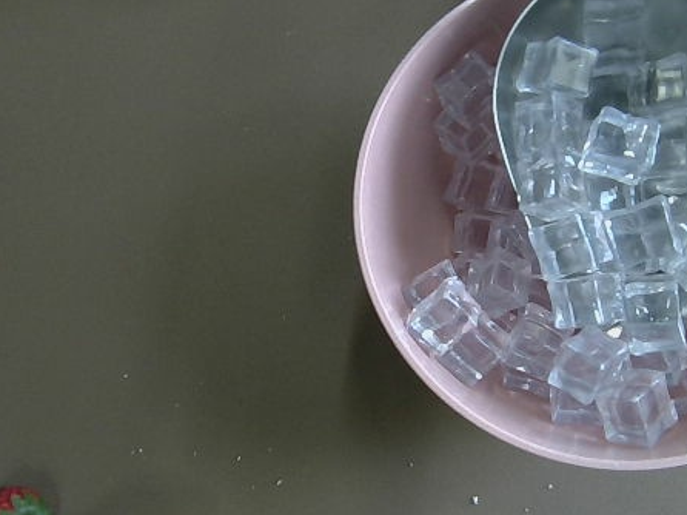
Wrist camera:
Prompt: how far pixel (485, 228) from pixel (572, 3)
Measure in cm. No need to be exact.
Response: ~11 cm.

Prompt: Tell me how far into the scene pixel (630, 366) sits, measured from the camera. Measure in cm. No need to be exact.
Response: ~27 cm.

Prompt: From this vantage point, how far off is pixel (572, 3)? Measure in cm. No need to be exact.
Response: ~28 cm.

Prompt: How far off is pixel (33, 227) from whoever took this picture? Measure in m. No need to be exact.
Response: ~0.40 m.

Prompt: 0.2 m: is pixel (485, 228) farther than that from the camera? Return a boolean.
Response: True

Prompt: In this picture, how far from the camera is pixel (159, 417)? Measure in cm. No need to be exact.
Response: ~37 cm.

